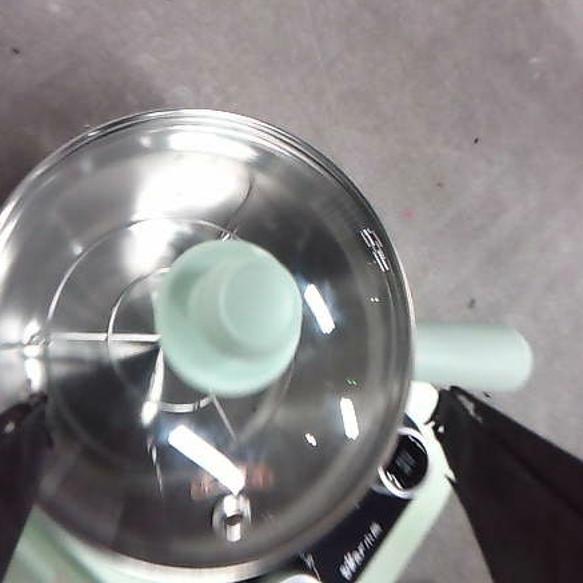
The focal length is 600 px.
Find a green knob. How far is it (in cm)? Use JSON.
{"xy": [227, 315], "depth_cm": 16.8}
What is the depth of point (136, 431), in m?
0.204
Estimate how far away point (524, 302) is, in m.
0.441
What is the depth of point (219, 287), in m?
0.169
